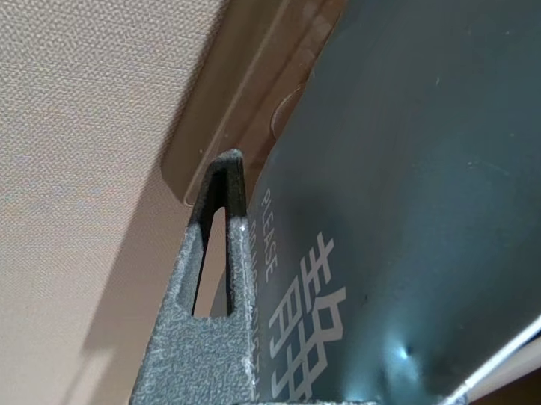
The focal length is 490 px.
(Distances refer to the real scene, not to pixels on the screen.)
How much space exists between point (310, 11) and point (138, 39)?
0.173 feet

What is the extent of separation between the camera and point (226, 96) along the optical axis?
15.7 centimetres

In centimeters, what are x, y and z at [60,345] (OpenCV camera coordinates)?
(-12.8, 8.7, 28.5)

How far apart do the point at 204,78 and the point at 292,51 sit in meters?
0.032

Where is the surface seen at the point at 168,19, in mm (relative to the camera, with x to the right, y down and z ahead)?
(-31, -56, 144)

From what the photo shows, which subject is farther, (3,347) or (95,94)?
(3,347)

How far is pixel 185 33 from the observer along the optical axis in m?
0.150

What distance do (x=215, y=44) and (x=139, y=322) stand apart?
198 millimetres

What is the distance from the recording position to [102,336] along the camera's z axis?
29.4 cm

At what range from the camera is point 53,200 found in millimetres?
188

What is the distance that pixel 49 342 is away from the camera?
0.909ft

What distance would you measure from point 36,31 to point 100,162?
5.9 centimetres

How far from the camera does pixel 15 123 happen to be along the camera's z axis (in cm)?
15.4

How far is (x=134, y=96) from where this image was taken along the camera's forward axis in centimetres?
16.2

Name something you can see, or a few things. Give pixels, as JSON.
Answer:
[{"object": "sign", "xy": [475, 164]}]

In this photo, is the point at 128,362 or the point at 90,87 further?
the point at 128,362

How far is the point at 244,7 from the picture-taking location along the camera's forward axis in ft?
0.466

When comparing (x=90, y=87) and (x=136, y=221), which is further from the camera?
(x=136, y=221)
